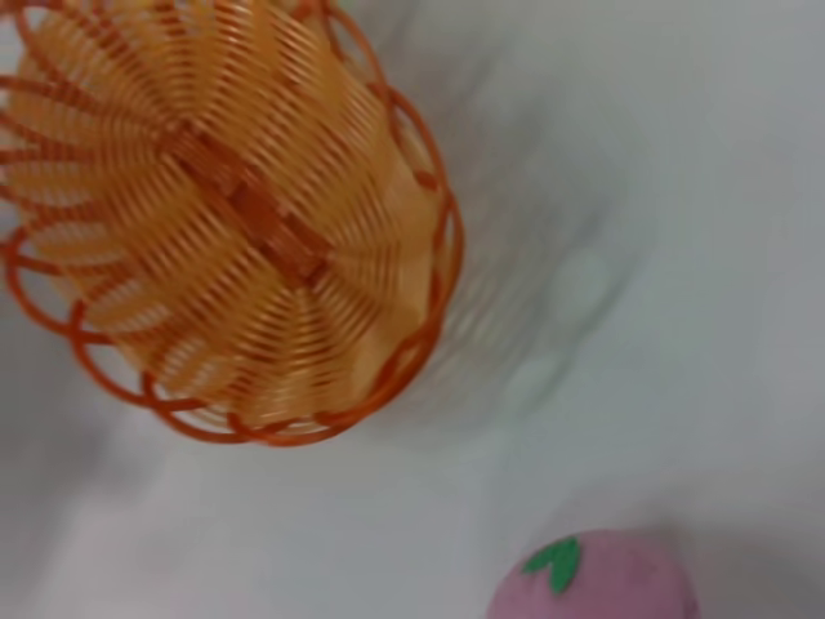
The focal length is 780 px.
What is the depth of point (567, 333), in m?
0.23
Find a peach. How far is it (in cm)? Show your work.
Pixel: (606, 587)
Opposite edges: (508, 574), (689, 574)
Span in pixels = 689 - 508 = 181 px
Real span ≈ 4.2 cm
Depth = focal length * real span / span in pixels = 780 * 4.2 / 181 = 18.1 cm
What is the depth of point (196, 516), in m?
0.25
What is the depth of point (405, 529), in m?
0.23
